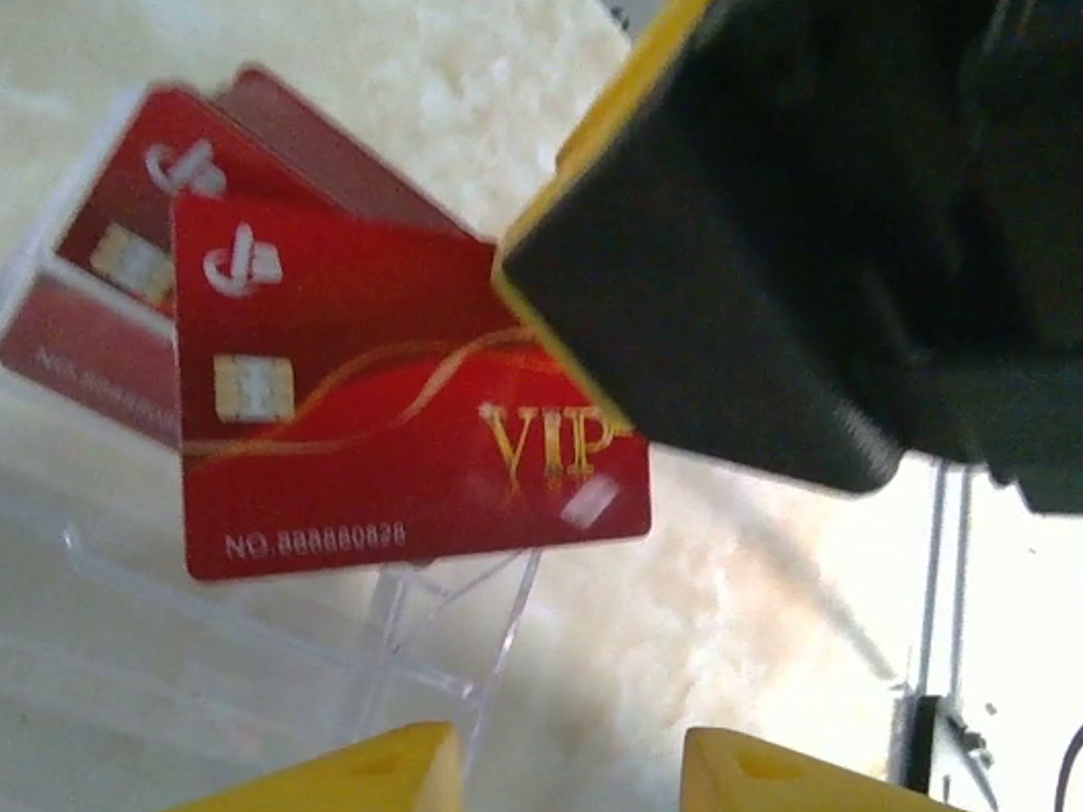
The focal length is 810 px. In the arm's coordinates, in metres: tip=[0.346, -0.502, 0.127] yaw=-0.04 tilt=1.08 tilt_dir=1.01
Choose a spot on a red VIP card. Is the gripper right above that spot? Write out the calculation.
Red VIP card: pixel (375, 414)
Spot straight below the gripper: (214, 787)
Error right in the image ≈ -0.014 m (measured in the arm's xy plane; from this camera angle, the point appears right of the landing spot)
Error up in the image ≈ 0.051 m
Image right, in the arm's axes = (cos(yaw), sin(yaw)) = (cos(-0.04), sin(-0.04)) = (0.999, -0.040)
Image up, in the arm's axes = (-sin(yaw), cos(yaw)) = (0.040, 0.999)
Move = error right * image right + error up * image up = -0.014 * (0.999, -0.040) + 0.051 * (0.040, 0.999) = (-0.012, 0.052) m
Target = tip + move = (0.346, -0.502) + (-0.012, 0.052) = (0.334, -0.450) m
Length of the move = sqrt((-0.012)^2 + 0.052^2) = 0.053 m
Lined up (within 0.02 m)? 0.053 >= 0.02, so no
